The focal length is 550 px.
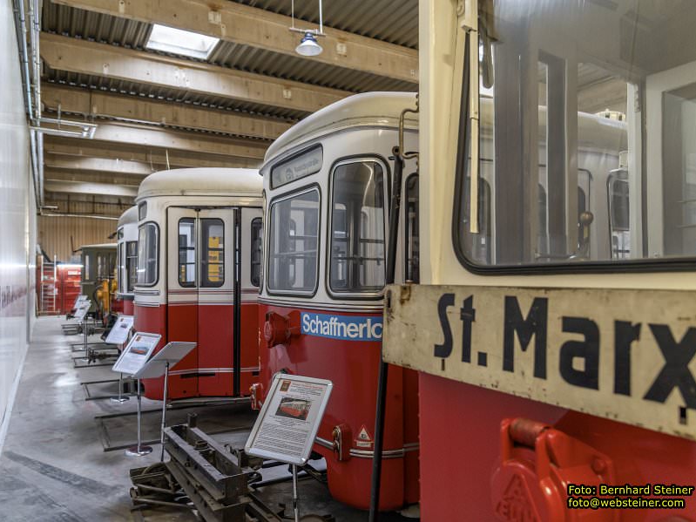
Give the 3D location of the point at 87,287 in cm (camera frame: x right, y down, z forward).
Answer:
(-846, 85, 1796)

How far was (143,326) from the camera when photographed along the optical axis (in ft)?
20.9

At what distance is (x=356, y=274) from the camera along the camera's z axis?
3291 mm

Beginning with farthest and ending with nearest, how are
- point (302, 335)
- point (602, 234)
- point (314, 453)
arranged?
point (314, 453) > point (302, 335) > point (602, 234)

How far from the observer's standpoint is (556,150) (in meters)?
1.51

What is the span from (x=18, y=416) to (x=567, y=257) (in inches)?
288

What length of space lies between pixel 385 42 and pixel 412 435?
6517 millimetres

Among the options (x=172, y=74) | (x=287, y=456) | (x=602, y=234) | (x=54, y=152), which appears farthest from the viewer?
(x=54, y=152)

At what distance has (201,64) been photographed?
8853 millimetres

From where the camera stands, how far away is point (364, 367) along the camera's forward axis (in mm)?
3244

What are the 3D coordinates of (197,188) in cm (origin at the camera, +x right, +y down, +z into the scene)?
(-172, -82, 630)

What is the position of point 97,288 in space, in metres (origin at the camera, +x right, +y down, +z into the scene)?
(-7.27, 0.78, 16.07)

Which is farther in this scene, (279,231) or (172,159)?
(172,159)

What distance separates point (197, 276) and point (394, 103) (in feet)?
12.4

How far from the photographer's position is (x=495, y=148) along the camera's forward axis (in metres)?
1.54

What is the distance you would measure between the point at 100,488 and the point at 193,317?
2.17 m

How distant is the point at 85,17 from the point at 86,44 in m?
0.56

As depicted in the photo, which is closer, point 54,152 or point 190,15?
point 190,15

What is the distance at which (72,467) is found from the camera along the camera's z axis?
497cm

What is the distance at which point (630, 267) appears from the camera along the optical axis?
1125 millimetres

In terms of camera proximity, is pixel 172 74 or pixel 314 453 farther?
pixel 172 74

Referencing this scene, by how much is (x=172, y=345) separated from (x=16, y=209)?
4.62 metres

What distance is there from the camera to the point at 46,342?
46.3ft
